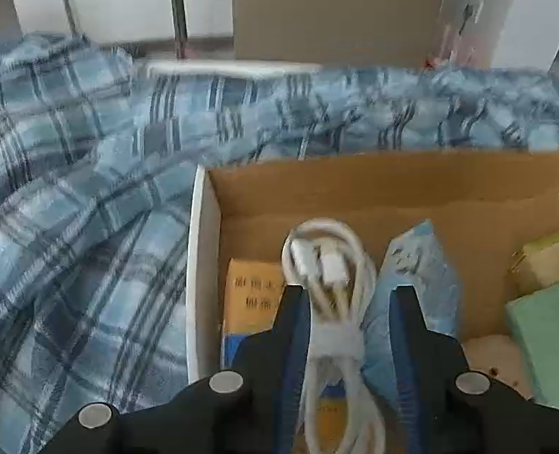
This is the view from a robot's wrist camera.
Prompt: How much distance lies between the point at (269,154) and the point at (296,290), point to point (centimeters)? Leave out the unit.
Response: 16.5

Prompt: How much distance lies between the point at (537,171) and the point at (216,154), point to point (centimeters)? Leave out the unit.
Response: 20.1

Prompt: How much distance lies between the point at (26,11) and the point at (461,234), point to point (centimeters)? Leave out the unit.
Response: 179.9

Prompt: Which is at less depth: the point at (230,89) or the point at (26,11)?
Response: point at (230,89)

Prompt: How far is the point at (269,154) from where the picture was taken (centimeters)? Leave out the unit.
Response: 27.2

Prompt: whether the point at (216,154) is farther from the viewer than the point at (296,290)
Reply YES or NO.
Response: YES

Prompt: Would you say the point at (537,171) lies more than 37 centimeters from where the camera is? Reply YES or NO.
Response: NO

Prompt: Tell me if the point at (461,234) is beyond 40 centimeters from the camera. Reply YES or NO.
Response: NO

